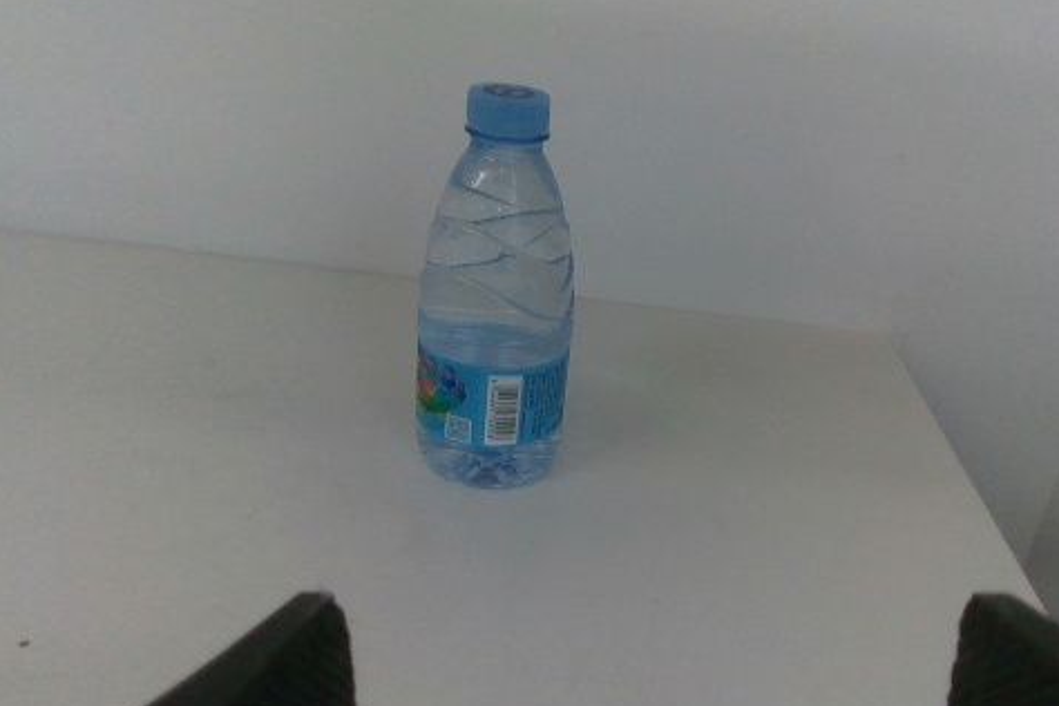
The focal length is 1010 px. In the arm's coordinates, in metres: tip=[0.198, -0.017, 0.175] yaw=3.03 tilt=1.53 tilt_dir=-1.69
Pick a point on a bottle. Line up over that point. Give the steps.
Bottle: at (499, 296)
Going straight down, the gripper lands: below the picture
Error right in the picture ~ -0.045 m
Error up in the picture ~ 0.301 m
Picture right, in the arm's axes = (cos(yaw), sin(yaw)) = (cos(3.03), sin(3.03)) = (-0.994, 0.111)
Picture up, in the arm's axes = (-sin(yaw), cos(yaw)) = (-0.111, -0.994)
Move = error right * picture right + error up * picture up = -0.045 * (-0.994, 0.111) + 0.301 * (-0.111, -0.994) = (0.011, -0.304) m
Target = tip + move = (0.198, -0.017) + (0.011, -0.304) = (0.209, -0.321) m
Distance to move = sqrt(0.011**2 + (-0.304)**2) = 0.304 m
Lined up already (within 0.02 m)? 0.304 >= 0.02, so no
